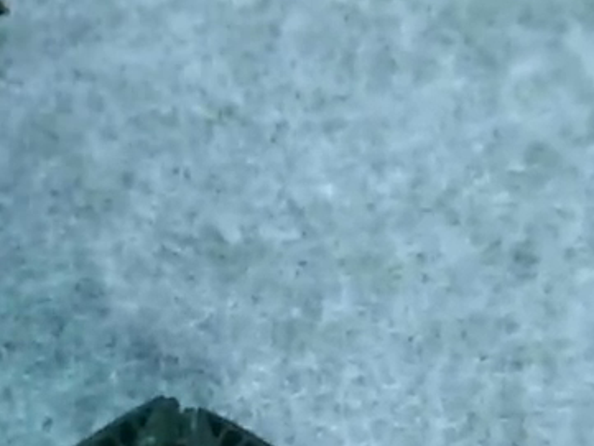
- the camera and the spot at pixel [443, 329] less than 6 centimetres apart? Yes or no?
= No
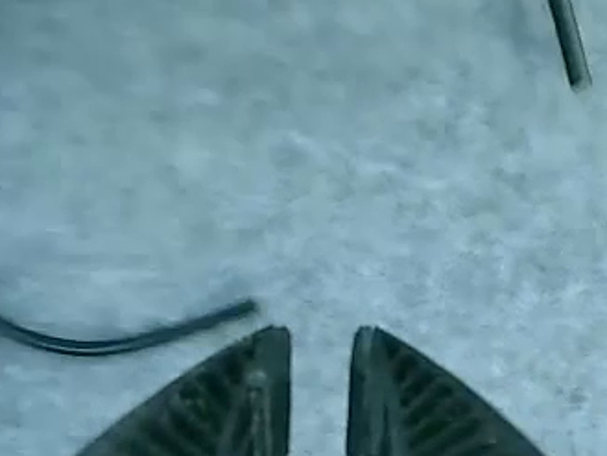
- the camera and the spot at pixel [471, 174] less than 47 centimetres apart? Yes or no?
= Yes
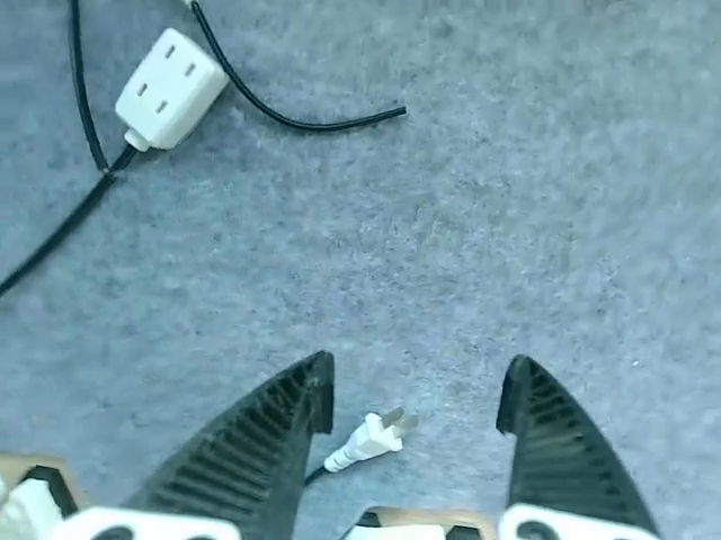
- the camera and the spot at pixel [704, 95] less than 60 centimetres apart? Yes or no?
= Yes
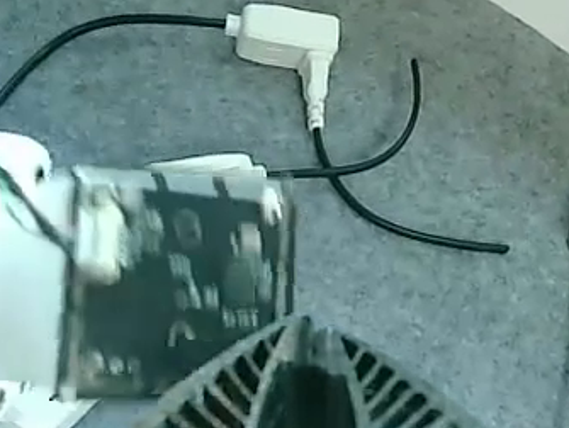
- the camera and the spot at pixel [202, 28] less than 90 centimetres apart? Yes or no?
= Yes
